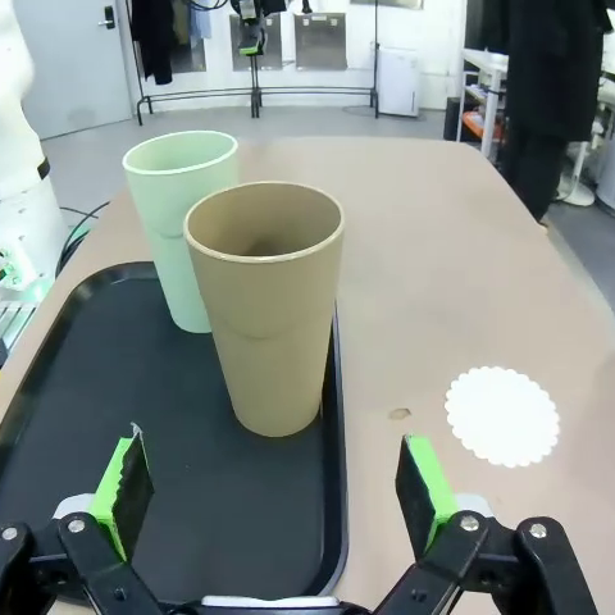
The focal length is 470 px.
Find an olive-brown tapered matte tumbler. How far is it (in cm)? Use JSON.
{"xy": [269, 308], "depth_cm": 22.7}
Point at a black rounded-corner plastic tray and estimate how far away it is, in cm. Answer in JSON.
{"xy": [45, 423], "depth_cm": 33.3}
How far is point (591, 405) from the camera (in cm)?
31.8
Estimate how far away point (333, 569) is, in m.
0.235
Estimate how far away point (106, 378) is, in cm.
36.8
